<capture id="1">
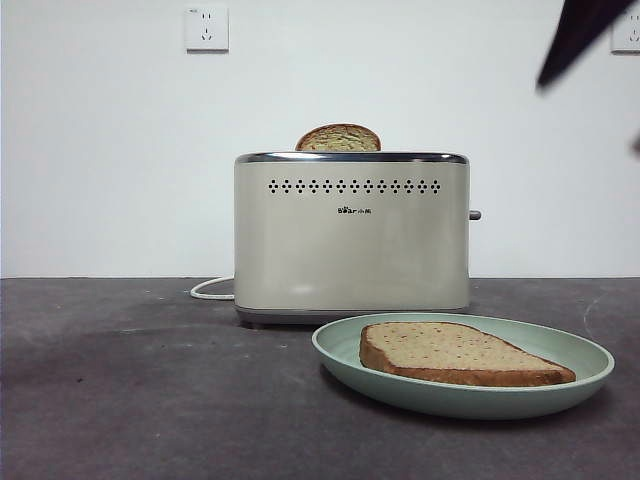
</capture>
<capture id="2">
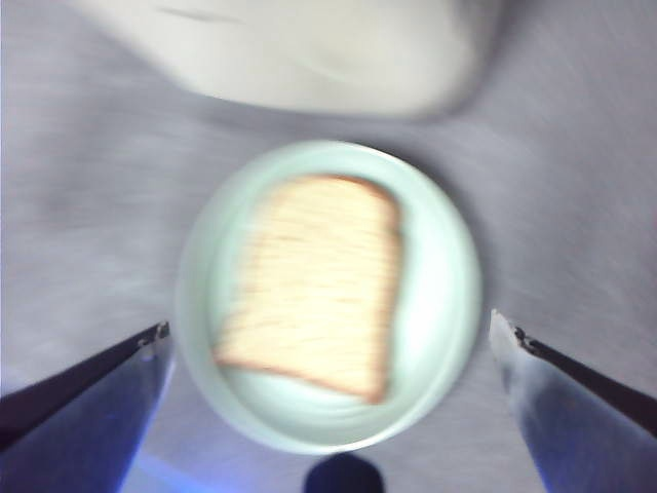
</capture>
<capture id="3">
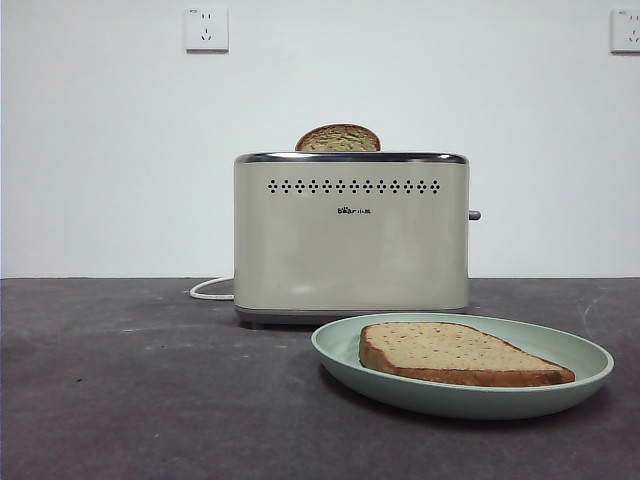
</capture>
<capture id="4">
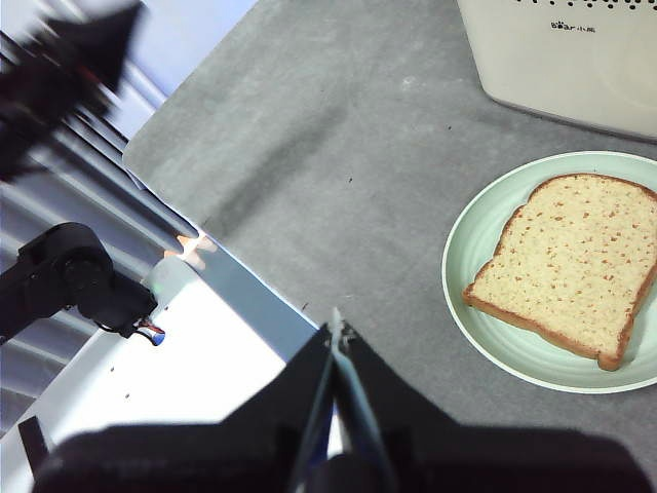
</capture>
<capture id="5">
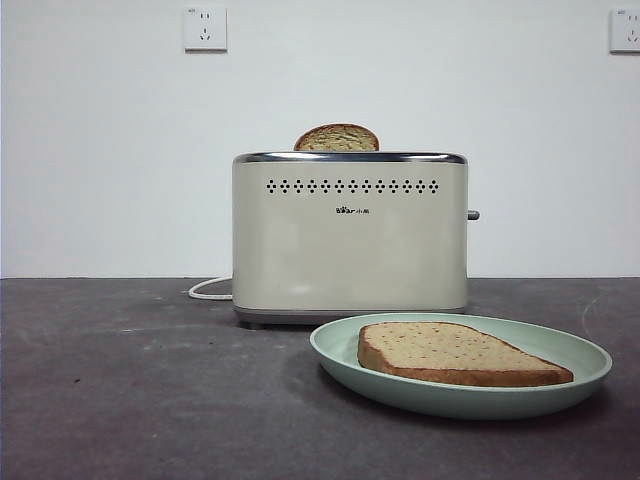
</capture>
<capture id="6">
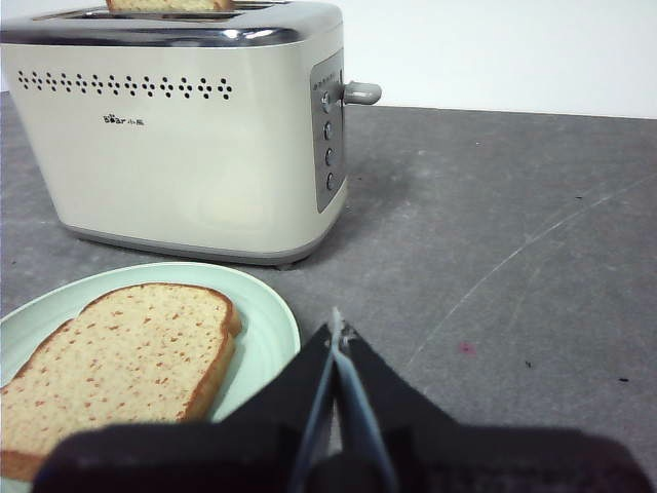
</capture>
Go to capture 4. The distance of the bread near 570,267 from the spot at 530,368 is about 3.2 inches.
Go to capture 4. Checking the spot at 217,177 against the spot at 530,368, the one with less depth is the spot at 530,368.
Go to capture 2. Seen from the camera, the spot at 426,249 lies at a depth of 11.6 inches.
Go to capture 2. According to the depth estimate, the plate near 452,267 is 10.9 inches from the camera.
